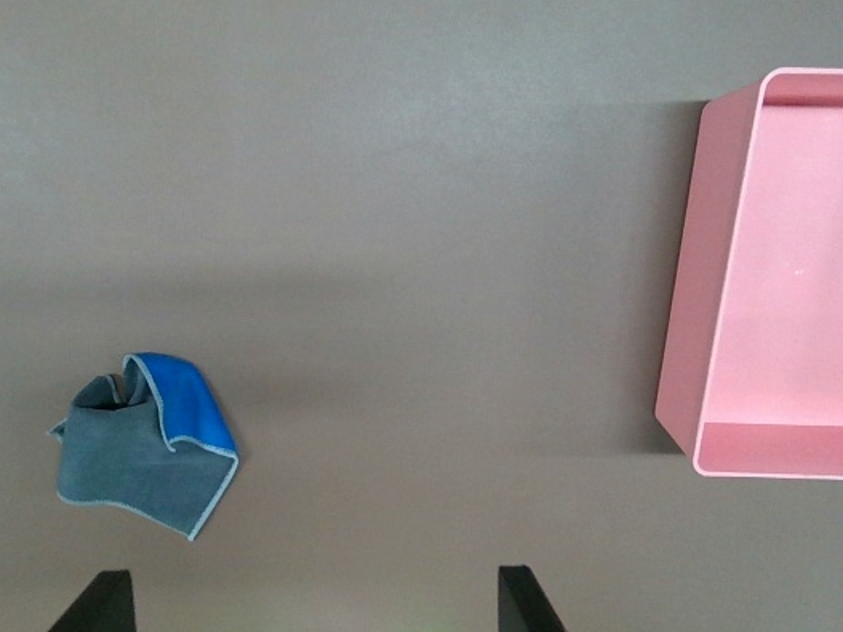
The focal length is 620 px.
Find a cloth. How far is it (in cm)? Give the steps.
Position in the image: (149, 445)
Edge pixels: (69, 413), (237, 465)
Size in pixels = √((237 - 69)² + (465 - 413)²) = 176 px
True size ≈ 16.9 cm
Distance = focal length · true size / size in pixels = 620 · 16.9 / 176 = 59.5 cm
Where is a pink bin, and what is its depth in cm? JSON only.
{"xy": [763, 384], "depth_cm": 60.3}
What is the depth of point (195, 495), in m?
0.65
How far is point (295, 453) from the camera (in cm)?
64.0
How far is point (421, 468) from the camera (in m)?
0.64
